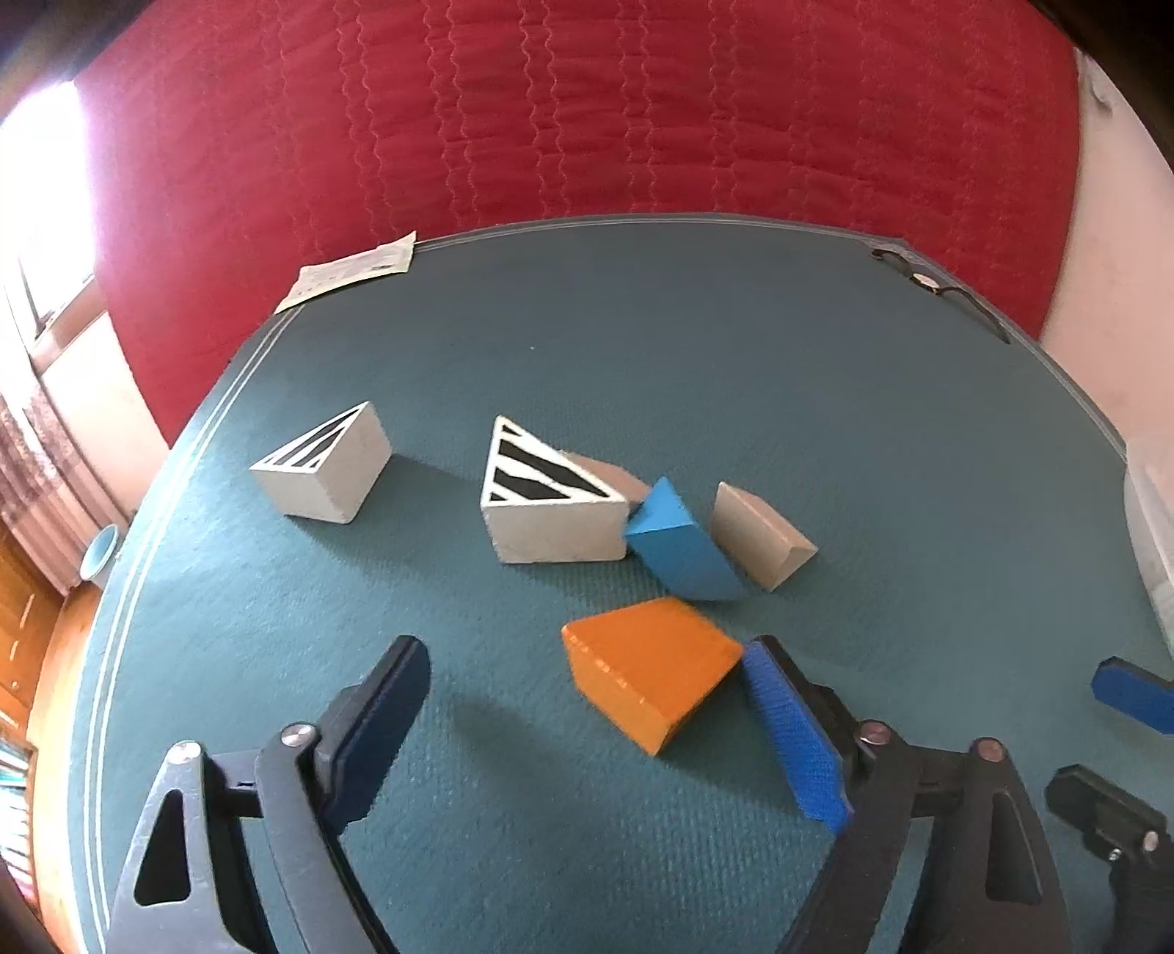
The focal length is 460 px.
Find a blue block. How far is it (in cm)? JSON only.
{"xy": [679, 543], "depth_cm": 11.7}
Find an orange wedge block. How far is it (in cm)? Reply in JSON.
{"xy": [650, 666], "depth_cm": 10.2}
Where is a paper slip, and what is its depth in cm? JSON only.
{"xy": [353, 268], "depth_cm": 35.9}
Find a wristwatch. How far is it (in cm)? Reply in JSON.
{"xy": [936, 290], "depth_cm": 31.1}
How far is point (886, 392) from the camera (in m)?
0.20
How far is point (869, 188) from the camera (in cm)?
39.0
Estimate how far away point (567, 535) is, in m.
0.14
